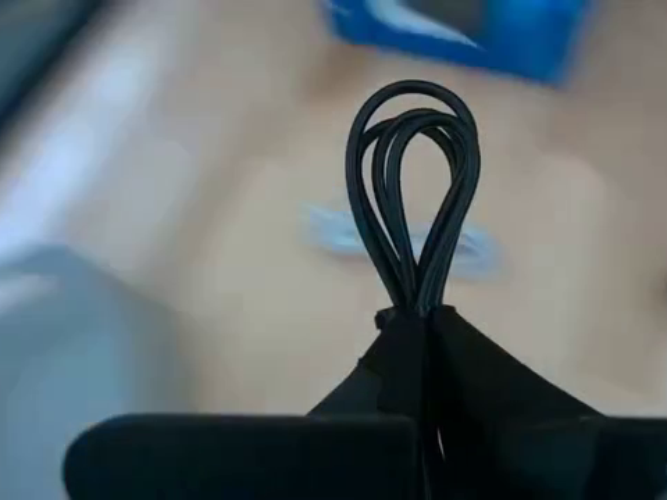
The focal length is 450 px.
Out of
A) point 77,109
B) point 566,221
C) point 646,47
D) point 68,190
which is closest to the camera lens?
point 566,221

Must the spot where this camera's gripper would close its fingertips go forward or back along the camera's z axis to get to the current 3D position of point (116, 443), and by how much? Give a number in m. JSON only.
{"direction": "back", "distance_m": 0.071}

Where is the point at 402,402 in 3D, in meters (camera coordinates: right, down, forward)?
(0.010, 0.021, 0.062)

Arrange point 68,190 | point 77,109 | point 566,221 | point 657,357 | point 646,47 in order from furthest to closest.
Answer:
point 77,109
point 68,190
point 646,47
point 566,221
point 657,357

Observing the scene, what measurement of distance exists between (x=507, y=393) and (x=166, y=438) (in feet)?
0.155

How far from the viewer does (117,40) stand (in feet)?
1.548

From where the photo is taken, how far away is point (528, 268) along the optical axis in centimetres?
26.1

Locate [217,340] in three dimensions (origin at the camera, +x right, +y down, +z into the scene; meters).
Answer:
(-0.074, 0.059, 0.297)

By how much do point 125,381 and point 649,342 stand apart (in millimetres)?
314

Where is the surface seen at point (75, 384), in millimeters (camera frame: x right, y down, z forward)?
(-166, 87, 308)

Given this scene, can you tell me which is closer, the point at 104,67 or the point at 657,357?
the point at 657,357

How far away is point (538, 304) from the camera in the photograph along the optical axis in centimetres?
25.0

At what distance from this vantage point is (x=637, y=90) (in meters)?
0.292

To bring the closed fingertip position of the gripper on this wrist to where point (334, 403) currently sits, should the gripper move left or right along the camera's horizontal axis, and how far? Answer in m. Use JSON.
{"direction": "left", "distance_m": 0.021}

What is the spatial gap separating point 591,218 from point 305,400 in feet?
0.676

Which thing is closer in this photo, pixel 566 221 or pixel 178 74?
pixel 566 221

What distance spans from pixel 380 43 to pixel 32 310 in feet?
1.093

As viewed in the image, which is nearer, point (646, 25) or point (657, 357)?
point (657, 357)

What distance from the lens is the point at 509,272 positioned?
263 mm

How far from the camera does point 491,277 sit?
0.265 m

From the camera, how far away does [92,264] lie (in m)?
0.352

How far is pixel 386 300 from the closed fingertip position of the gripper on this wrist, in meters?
0.170

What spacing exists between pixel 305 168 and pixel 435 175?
9.7 cm

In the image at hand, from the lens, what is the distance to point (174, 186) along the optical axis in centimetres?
36.5

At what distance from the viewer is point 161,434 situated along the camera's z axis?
0.119 ft

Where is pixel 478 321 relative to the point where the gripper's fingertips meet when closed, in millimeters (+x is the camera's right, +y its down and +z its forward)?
(64, 22, 148)

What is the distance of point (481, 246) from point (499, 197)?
0.038 metres
